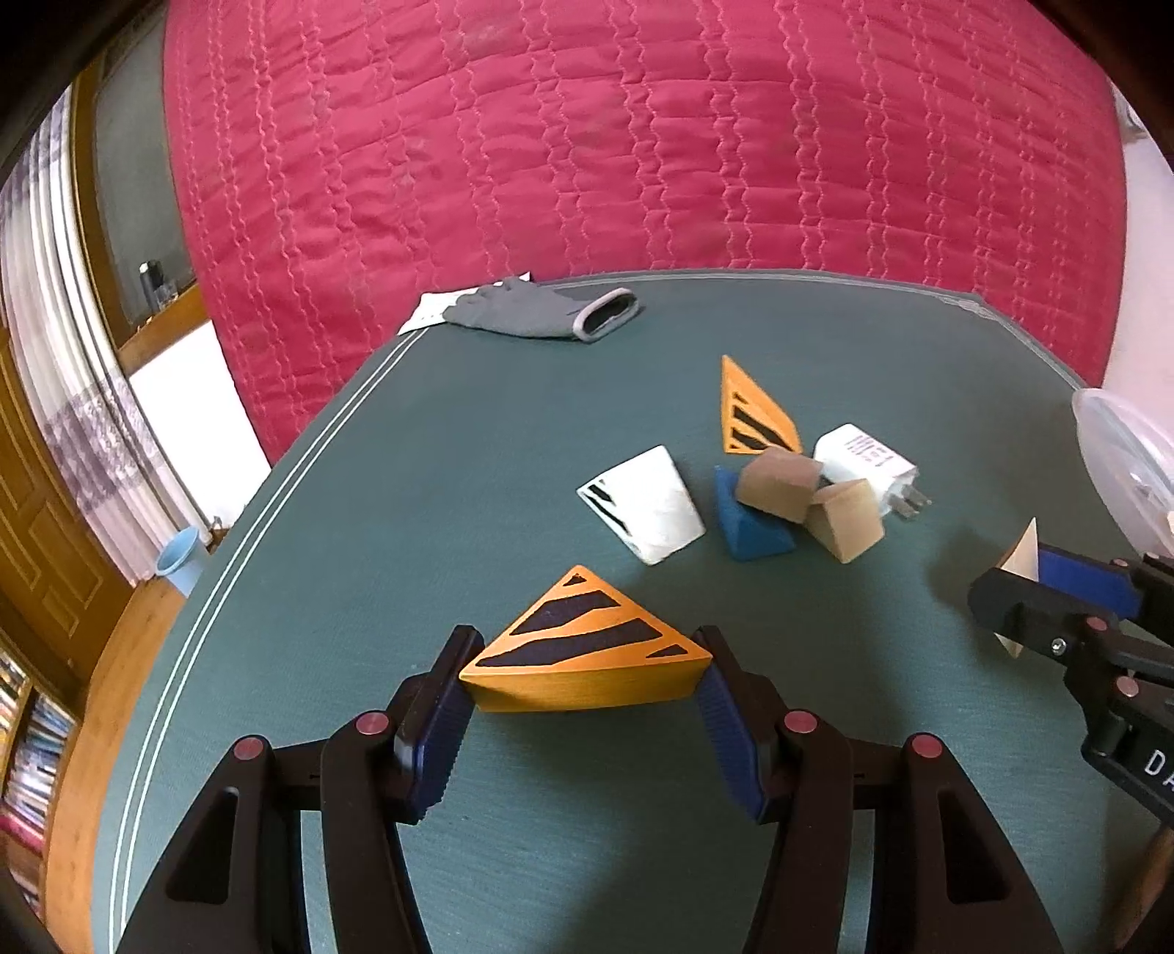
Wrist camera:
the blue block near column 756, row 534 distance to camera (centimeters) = 16.0
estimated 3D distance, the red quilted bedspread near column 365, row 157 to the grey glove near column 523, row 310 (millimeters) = 358
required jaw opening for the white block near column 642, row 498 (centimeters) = 3.5
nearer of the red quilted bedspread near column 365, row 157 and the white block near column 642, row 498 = white block
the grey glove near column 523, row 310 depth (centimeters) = 37.4
